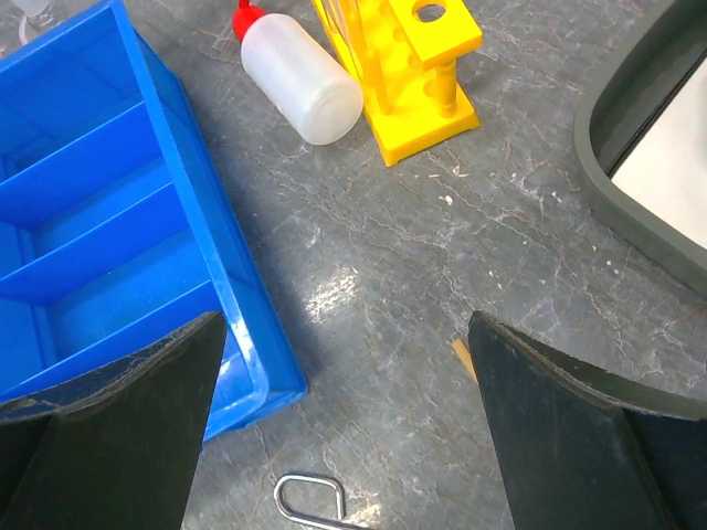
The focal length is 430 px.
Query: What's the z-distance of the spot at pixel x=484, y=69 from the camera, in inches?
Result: 13.8
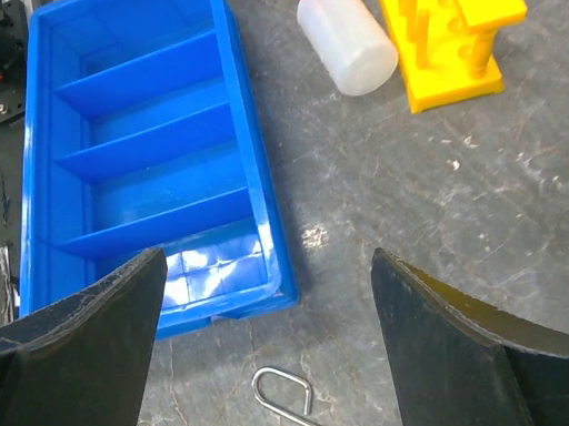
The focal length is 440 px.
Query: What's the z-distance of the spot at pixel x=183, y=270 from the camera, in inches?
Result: 15.2
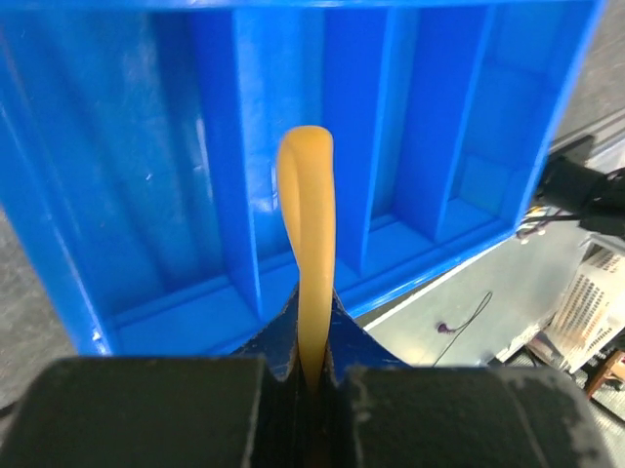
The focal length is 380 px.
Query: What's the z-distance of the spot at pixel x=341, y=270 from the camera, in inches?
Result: 11.3
